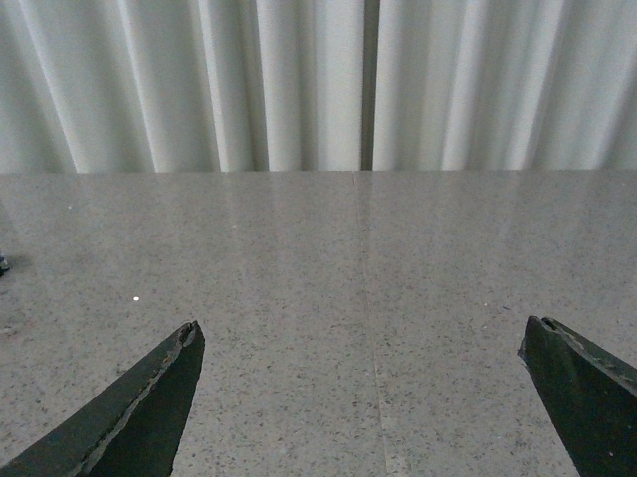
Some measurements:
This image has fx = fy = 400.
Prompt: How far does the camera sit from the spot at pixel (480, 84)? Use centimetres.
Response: 62 centimetres.

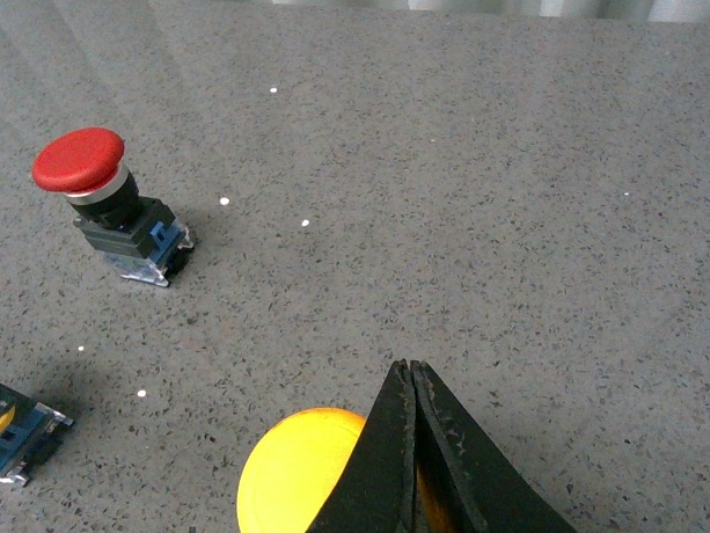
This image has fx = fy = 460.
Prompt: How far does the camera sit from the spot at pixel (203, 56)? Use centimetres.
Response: 40 centimetres.

